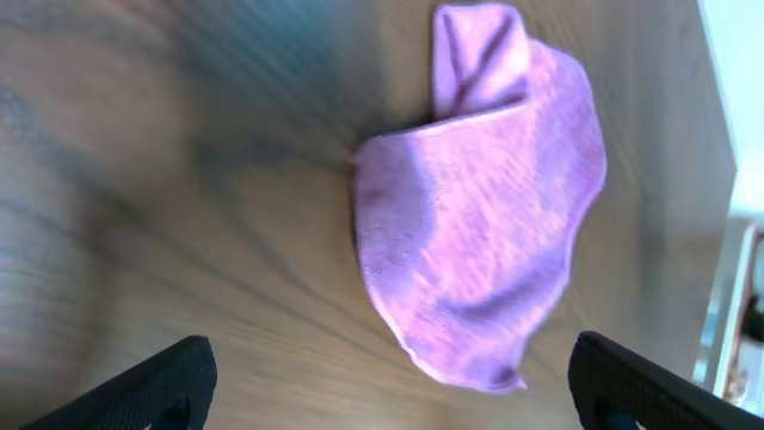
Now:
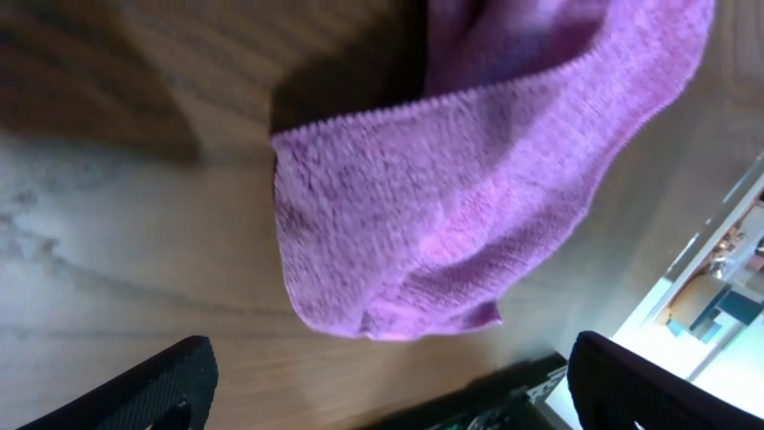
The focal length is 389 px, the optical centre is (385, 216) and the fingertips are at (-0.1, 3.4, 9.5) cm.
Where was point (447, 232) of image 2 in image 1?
[462, 257]
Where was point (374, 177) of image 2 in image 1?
[420, 166]
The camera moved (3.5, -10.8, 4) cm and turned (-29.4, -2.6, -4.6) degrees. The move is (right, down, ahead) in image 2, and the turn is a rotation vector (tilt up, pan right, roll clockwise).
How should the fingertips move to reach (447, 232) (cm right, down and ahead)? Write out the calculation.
Match in image 1: (462, 257)
Lens distortion: small
Without the rotation = (462, 257) rotated by (29.4, 2.6, 4.6) degrees = (493, 55)
Shift in y = 55 - 232 = -177 px
Pixels from centre = 55 - 216 = -161 px
Depth = (focal length * move down - pixels from centre * move ahead) / shift = (389 * (-10.8) - (-161) * 4) / (-177) = (-4201.2 - (-644)) / (-177) = -3557.2 / (-177) = 20.1 cm
Right of the camera = (x - centre x) * depth / focal length = (447 - 385) * 20.1 / 389 = 3.2 cm
Down from the camera = (y - centre y) * depth / focal length = (232 - 216) * 20.1 / 389 = 0.8 cm
From the fingertips = (right, down, depth) - fingertips = (3.2, 0.8, 20.1) - (-0.1, 3.4, 9.5) = (3.3, -2.6, 10.6) cm
Between the fingers? no
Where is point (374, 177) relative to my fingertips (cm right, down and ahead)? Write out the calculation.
Match in image 1: (420, 166)
Lens distortion: small
Without the rotation = (420, 166) rotated by (29.4, 2.6, 4.6) degrees = (463, -70)
Shift in y = -70 - 177 = -247 px
Pixels from centre = -70 - 216 = -286 px
Depth = (focal length * move down - pixels from centre * move ahead) / shift = (389 * (-10.8) - (-286) * 4) / (-247) = (-4201.2 - (-1144)) / (-247) = -3057.2 / (-247) = 12.4 cm
Right of the camera = (x - centre x) * depth / focal length = (374 - 385) * 12.4 / 389 = -0.4 cm
Down from the camera = (y - centre y) * depth / focal length = (177 - 216) * 12.4 / 389 = -1.2 cm
From the fingertips = (right, down, depth) - fingertips = (-0.4, -1.2, 12.4) - (-0.1, 3.4, 9.5) = (-0.3, -4.6, 2.9) cm
Between the fingers? no
